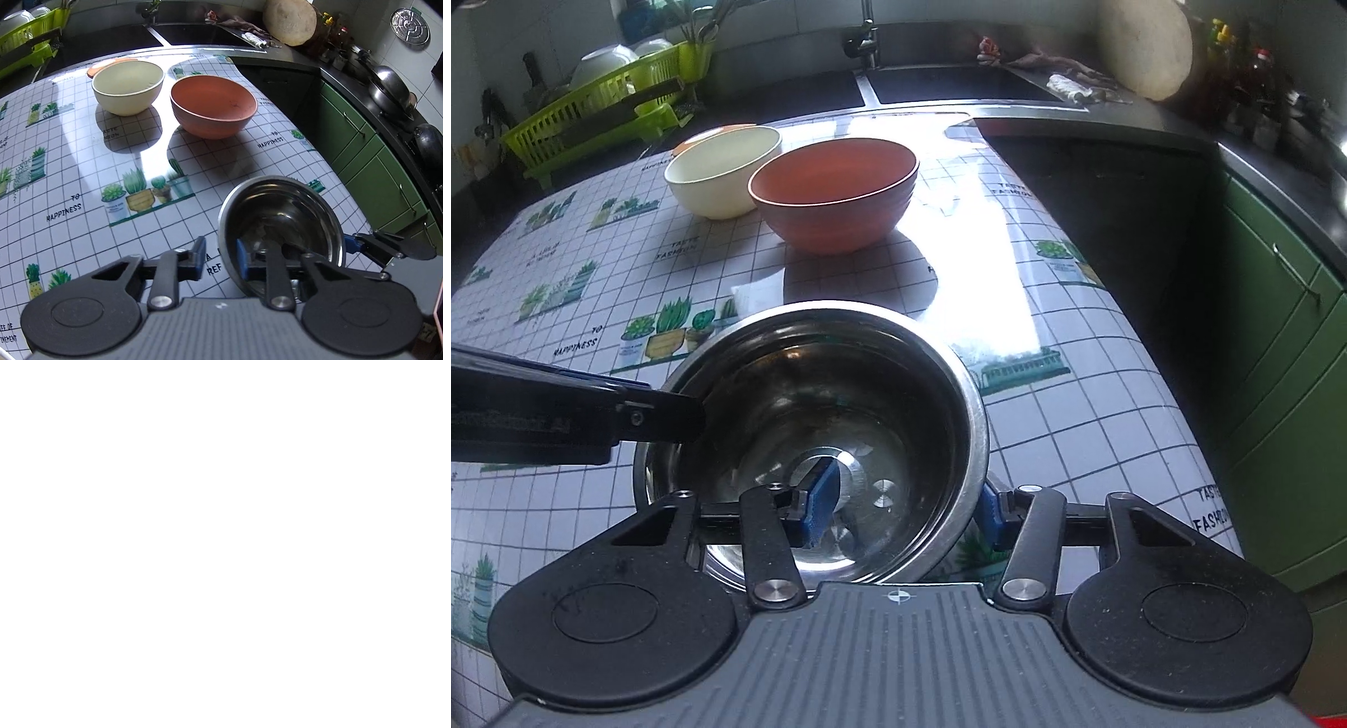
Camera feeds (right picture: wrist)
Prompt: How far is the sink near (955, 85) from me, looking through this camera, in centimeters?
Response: 76.1 centimetres

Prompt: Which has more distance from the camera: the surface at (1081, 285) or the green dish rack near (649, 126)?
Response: the green dish rack near (649, 126)

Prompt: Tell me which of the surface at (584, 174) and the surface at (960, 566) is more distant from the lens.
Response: the surface at (584, 174)

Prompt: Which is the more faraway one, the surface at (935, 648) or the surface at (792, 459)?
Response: the surface at (792, 459)

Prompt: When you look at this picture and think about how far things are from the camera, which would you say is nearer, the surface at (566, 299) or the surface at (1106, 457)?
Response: the surface at (1106, 457)

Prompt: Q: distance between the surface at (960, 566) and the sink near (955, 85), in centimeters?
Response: 94.3 centimetres

